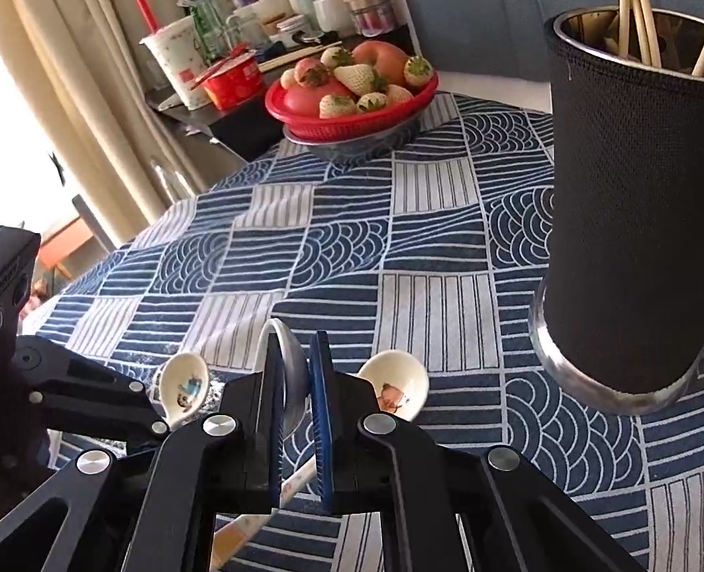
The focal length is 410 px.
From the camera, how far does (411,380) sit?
8.15 inches

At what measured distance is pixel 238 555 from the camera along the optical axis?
168 mm

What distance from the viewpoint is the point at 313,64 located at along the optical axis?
343mm

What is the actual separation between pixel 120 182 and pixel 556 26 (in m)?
1.09

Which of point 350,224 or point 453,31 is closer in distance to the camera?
point 350,224

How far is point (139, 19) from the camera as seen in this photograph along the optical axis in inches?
29.73

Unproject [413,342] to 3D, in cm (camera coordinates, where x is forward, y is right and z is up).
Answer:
(23.8, 3.7, -3.3)

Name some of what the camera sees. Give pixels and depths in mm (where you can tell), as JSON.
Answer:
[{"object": "cluttered shelf", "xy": [263, 3], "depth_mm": 646}, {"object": "black utensil cup", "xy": [664, 215]}]

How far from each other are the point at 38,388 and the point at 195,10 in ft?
3.25

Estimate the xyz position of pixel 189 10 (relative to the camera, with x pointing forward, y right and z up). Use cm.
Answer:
(81.7, -39.9, 71.1)

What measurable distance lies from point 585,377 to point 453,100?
1.207ft

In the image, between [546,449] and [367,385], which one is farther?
[546,449]

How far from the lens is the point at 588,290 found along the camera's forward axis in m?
0.15

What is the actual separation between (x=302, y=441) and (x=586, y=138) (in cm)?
19.3

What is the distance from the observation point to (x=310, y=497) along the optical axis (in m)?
0.19

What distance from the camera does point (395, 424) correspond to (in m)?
0.08

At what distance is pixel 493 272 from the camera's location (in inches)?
10.13
